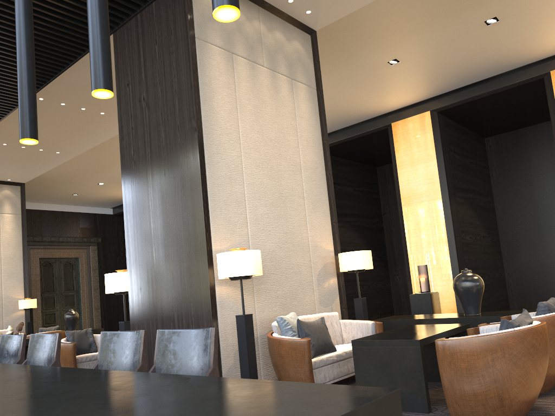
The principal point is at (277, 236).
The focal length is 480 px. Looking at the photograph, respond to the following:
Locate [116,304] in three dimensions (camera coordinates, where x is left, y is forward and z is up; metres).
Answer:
(5.54, 16.50, -2.33)

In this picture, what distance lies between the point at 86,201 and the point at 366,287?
931 cm

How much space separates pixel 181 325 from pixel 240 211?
120cm

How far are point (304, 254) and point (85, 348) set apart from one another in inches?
140

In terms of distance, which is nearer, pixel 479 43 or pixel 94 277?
pixel 479 43

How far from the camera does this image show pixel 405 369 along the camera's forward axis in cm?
351

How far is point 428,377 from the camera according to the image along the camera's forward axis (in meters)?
4.42

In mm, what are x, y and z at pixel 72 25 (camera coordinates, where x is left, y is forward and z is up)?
(2173, 5082, 2233)

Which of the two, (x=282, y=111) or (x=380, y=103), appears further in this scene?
(x=380, y=103)

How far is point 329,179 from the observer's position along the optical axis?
5.85 metres

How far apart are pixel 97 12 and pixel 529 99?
9627mm

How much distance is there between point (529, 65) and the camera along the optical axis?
824 cm

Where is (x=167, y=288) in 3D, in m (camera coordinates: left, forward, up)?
(1.04, 4.52, -0.49)

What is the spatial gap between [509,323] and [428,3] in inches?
184

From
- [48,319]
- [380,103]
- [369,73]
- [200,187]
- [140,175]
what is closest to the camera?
[200,187]

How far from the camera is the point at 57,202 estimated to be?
15.1m

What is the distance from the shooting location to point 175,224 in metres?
4.46

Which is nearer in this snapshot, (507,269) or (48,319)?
(507,269)

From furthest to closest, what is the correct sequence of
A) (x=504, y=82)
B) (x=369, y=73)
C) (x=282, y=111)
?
1. (x=504, y=82)
2. (x=369, y=73)
3. (x=282, y=111)

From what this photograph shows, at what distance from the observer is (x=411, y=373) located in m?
3.48

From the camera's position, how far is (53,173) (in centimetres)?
1192

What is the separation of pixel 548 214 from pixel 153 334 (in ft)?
31.1

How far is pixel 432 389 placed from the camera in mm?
4122
